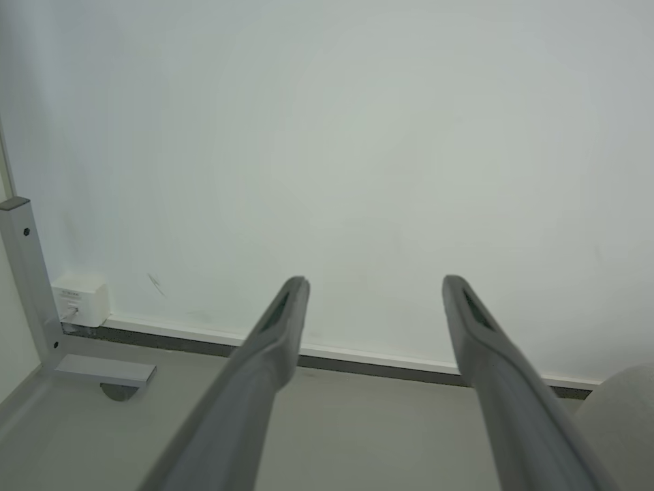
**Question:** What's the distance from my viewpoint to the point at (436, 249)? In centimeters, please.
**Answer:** 65.5 cm

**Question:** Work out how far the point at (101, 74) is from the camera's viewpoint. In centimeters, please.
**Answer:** 56.8 cm

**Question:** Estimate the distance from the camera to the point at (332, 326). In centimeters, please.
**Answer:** 75.3 cm

